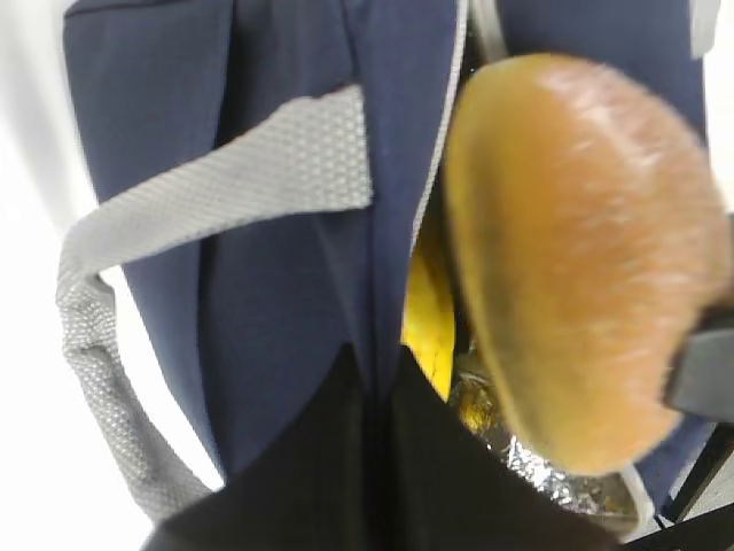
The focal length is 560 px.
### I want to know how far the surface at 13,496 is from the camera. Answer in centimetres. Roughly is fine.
~28cm

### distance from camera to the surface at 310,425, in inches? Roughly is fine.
~3in

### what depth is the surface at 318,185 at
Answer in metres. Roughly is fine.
~0.10m

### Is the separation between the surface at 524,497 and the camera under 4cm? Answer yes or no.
No

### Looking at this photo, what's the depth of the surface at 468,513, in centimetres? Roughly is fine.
~6cm

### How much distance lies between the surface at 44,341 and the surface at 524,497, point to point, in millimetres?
~272mm

